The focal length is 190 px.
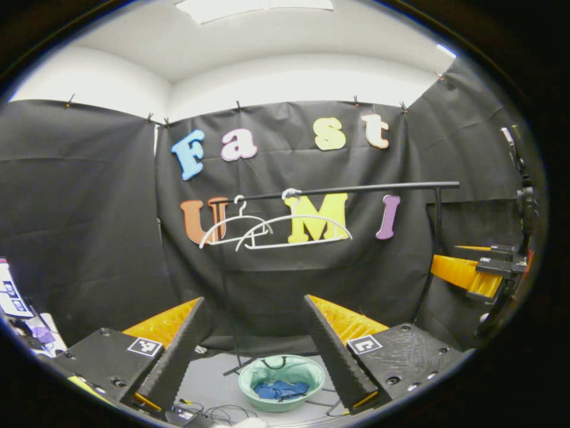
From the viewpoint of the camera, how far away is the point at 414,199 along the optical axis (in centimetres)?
90.2

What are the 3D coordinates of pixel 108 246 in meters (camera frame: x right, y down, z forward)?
(-0.814, 0.172, 0.584)

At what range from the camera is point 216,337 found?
100.0 cm

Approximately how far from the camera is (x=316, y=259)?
94.7cm

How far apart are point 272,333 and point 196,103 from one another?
2.244 m

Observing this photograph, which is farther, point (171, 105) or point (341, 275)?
point (171, 105)

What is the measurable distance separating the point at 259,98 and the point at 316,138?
533mm

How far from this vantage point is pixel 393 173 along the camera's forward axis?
0.915 m

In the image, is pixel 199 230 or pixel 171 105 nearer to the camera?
pixel 199 230

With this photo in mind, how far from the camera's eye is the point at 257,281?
0.943m

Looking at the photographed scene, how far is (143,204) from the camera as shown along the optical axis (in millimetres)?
820

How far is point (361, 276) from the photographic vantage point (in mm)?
985

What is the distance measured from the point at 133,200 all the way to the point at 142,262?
15.02 inches

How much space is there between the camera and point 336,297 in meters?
0.998

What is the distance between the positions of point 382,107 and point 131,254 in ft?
5.621

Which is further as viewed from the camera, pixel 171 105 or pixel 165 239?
pixel 171 105

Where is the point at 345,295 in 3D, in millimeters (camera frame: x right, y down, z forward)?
(382, 544, 999)
